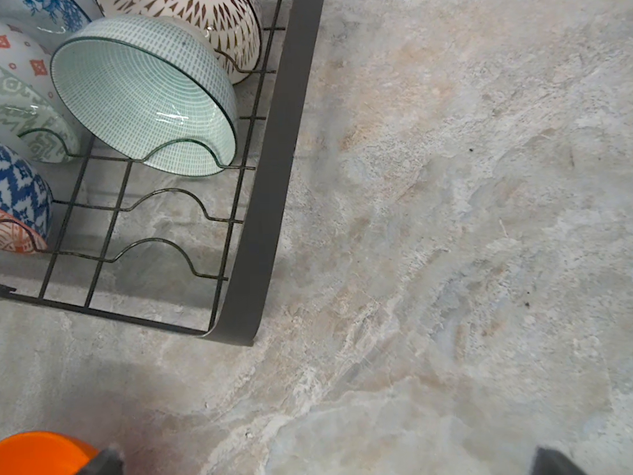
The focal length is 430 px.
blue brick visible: no
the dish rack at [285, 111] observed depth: 10.4 inches
